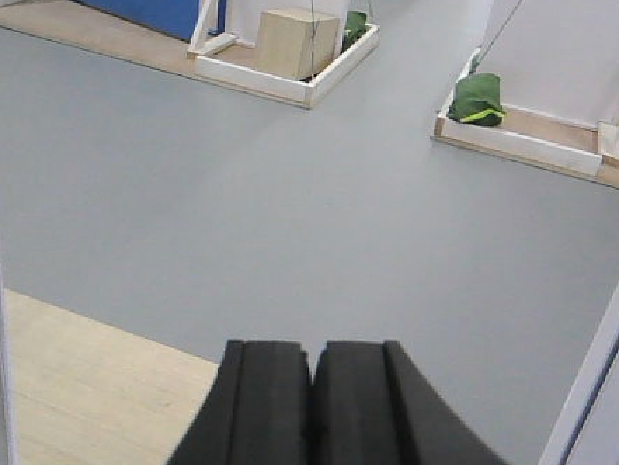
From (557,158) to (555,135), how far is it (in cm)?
30.2

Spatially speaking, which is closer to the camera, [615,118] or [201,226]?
[201,226]

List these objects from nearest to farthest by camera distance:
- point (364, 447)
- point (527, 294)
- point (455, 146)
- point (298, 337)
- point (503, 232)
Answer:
point (364, 447) → point (298, 337) → point (527, 294) → point (503, 232) → point (455, 146)

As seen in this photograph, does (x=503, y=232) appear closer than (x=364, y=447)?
No

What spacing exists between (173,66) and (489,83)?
1346 mm

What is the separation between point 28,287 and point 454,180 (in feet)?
4.765

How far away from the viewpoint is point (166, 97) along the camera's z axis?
275.0 cm

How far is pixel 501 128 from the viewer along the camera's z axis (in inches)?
113.31

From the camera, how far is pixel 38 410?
4.369 feet

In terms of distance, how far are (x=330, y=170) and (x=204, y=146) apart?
1.473ft

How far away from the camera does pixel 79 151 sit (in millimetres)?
2271

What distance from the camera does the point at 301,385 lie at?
0.096 meters

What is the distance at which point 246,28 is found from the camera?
3364 millimetres

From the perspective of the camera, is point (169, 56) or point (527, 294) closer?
point (527, 294)

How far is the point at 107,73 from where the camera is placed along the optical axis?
2.891 m

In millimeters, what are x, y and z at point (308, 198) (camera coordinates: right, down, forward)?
(-8, -106, 2195)

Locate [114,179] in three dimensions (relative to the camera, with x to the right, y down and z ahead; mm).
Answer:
(-602, -164, 2137)

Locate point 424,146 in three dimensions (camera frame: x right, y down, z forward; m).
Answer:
(0.440, -0.330, 2.678)

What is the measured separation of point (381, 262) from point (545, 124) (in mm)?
1459

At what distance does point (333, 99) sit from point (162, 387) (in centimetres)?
185.1

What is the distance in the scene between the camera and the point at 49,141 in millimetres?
2303

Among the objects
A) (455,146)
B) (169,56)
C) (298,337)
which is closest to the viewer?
(298,337)

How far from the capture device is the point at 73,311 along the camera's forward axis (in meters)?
1.596
